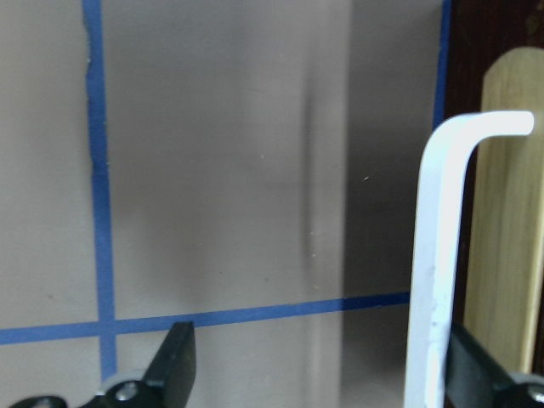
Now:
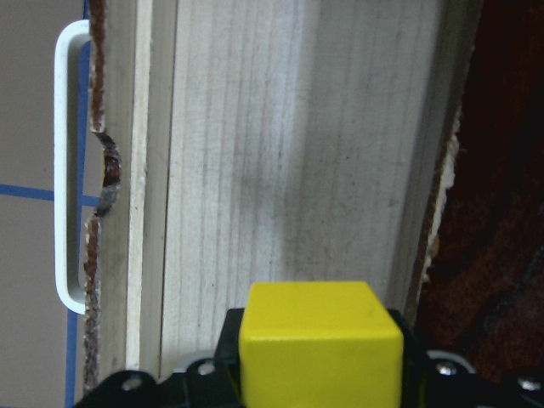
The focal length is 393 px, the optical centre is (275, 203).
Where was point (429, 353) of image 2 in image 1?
on the gripper
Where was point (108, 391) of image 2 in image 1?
on the gripper
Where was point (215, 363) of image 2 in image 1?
on the gripper
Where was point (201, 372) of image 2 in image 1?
on the gripper
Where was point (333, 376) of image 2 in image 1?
out of view
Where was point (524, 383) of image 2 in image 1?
on the gripper
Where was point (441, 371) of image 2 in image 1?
on the gripper
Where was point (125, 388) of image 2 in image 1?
on the gripper
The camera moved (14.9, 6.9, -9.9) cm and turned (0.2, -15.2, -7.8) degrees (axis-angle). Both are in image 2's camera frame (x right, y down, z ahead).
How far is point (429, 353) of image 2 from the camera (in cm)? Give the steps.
Same point in image 1: it moves with the camera, so can't triangulate
Depth ≈ 12.4 cm
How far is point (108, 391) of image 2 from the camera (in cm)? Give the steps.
Same point in image 1: it moves with the camera, so can't triangulate
Depth ≈ 10.1 cm
